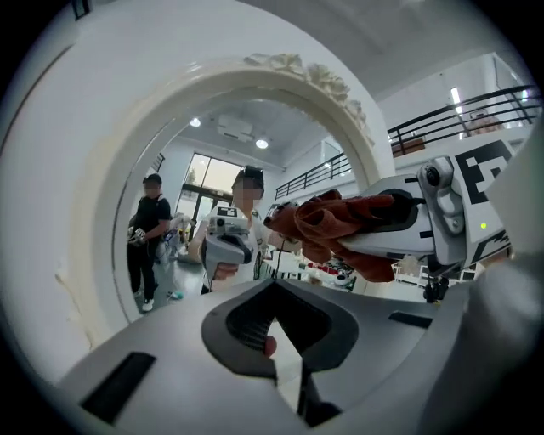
the bunched cloth at (328, 222) distance to camera = 10 cm
distance between the bunched cloth at (328, 222) and point (317, 227) = 1 cm
d(point (334, 131), point (340, 120)) = 3 cm
point (334, 131) distance to camera = 24 cm
estimated 3D distance, point (345, 252) to point (314, 290) = 8 cm
point (354, 184) to point (380, 167) dist = 294 cm
range to point (345, 252) = 14 cm
